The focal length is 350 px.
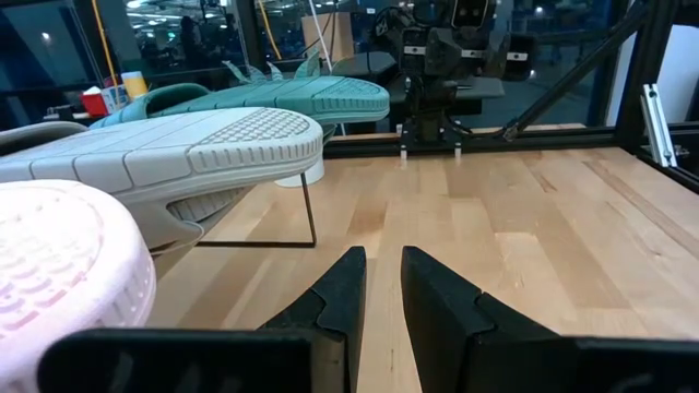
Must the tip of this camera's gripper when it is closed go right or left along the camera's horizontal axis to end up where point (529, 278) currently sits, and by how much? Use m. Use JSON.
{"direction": "right", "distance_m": 0.172}

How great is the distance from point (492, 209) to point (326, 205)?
0.818ft

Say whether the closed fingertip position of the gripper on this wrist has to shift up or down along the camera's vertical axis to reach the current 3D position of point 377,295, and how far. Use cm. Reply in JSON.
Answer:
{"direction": "down", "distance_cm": 7.9}

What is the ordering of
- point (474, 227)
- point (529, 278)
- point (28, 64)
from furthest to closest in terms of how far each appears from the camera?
1. point (28, 64)
2. point (474, 227)
3. point (529, 278)

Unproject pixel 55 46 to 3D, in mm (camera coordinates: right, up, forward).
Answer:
(-2423, 1254, 2851)

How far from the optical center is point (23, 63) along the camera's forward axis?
2896 mm

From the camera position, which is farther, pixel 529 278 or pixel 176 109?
pixel 529 278

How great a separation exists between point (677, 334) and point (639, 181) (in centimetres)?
33.0

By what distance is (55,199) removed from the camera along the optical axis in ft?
0.334

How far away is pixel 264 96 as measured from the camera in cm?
26.4

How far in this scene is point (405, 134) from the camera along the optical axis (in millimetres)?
758

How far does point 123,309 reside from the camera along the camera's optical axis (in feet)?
0.262

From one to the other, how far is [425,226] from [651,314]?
9.70 inches

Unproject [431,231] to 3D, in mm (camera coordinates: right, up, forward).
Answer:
(104, -42, 465)

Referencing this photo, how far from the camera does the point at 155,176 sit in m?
0.153

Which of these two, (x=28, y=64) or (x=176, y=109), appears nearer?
(x=176, y=109)

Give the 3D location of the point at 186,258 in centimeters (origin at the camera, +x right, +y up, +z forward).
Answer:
(-21.9, -7.6, 46.4)

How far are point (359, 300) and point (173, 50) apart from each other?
10.627ft

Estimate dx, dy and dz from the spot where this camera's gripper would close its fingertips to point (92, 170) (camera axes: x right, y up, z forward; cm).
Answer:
(-12.2, 3.2, 4.1)

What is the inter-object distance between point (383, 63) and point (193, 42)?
2269 millimetres

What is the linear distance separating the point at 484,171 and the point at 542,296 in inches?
12.82

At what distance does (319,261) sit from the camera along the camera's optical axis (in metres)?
0.428

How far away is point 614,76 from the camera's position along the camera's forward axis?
661 millimetres

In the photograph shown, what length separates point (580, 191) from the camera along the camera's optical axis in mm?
522

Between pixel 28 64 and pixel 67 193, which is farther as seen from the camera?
pixel 28 64

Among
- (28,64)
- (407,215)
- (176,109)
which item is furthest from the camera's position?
(28,64)

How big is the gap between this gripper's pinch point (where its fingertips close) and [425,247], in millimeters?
337
